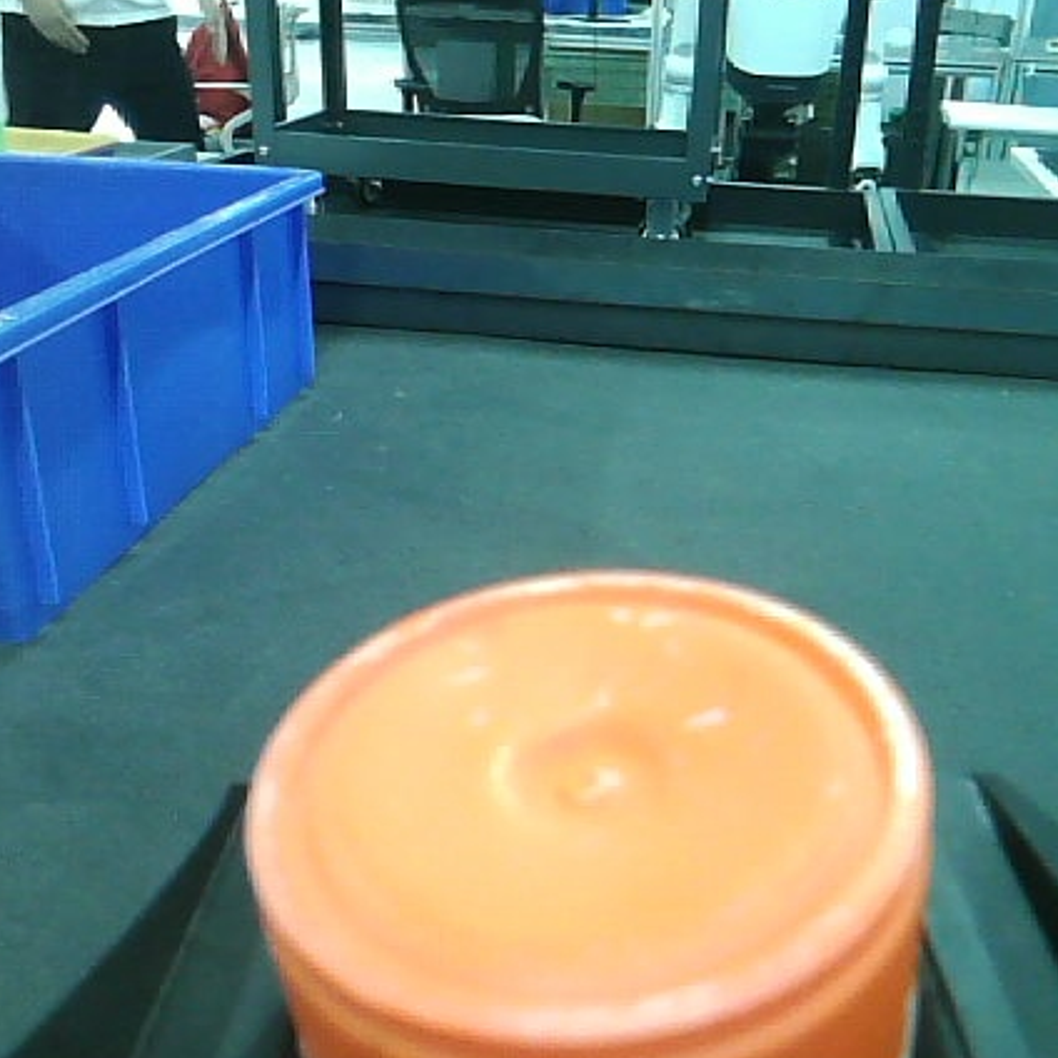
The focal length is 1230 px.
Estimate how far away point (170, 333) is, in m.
0.805
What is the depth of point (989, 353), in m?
1.078
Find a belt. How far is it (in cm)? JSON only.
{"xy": [1049, 590], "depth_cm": 74.0}
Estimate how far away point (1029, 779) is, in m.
0.572
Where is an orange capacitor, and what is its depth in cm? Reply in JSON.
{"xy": [585, 789], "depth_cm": 8.5}
